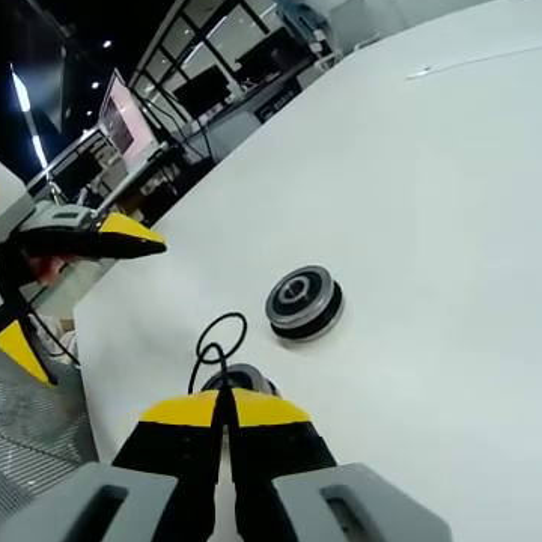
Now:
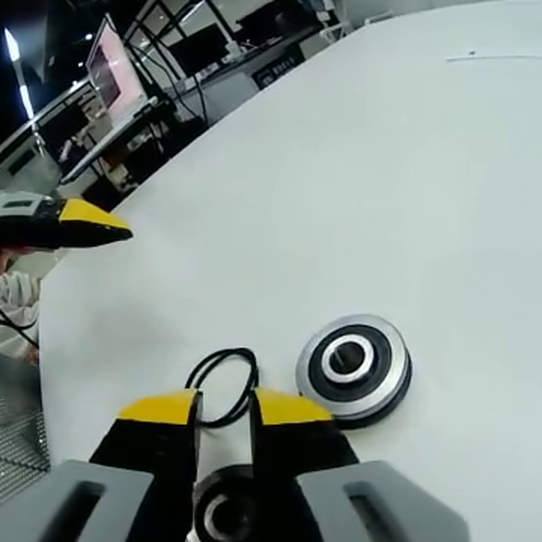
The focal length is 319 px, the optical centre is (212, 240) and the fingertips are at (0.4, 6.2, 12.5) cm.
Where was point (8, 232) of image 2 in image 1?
[56, 241]
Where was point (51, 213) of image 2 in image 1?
[93, 225]
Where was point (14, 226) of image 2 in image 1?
[61, 236]
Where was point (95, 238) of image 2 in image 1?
[133, 250]
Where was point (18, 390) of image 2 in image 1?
[71, 390]
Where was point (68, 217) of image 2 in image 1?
[108, 229]
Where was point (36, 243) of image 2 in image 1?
[82, 252]
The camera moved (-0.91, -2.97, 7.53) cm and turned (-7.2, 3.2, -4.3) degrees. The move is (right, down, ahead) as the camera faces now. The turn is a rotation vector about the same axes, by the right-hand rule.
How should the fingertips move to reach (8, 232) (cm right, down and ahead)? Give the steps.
Match in image 1: (56, 241)
Lens distortion: too large to triangulate
Depth ≈ 19.0 cm
Right of the camera ≈ -14.3 cm
Down from the camera ≈ -0.5 cm
From the fingertips = (right, down, depth) - fingertips = (-14.3, -0.5, 19.0) - (0.4, 6.2, 12.5) = (-14.7, -6.7, 6.5) cm
Between the fingers? no
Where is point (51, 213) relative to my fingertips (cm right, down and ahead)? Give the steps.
Match in image 1: (93, 225)
Lens distortion: too large to triangulate
Depth ≈ 18.9 cm
Right of the camera ≈ -10.5 cm
Down from the camera ≈ -1.8 cm
From the fingertips = (right, down, depth) - fingertips = (-10.5, -1.8, 18.9) - (0.4, 6.2, 12.5) = (-10.9, -8.0, 6.4) cm
Between the fingers? no
